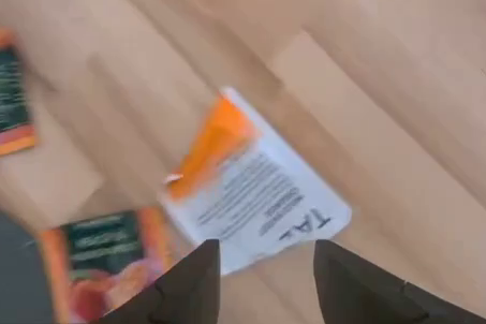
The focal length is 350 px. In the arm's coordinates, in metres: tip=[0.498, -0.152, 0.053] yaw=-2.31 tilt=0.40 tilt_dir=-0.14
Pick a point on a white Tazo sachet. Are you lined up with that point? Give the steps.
White Tazo sachet: at (246, 197)
Going straight down, the gripper lands at: (286, 232)
Gap right in the picture ≈ -0.017 m
Gap up in the picture ≈ 0.016 m
Picture right, in the arm's axes = (cos(yaw), sin(yaw)) = (cos(-2.31), sin(-2.31)) = (-0.674, -0.739)
Picture up, in the arm's axes = (-sin(yaw), cos(yaw)) = (0.739, -0.674)
Move = gap right · picture right + gap up · picture up = -0.017 · (-0.674, -0.739) + 0.016 · (0.739, -0.674) = (0.023, 0.002) m
New position = tip + move = (0.498, -0.152) + (0.023, 0.002) = (0.521, -0.150) m
Length of the move = √(0.023² + 0.002²) = 0.023 m
Lined up (within 0.02 m)? 0.023 ≥ 0.02, so no
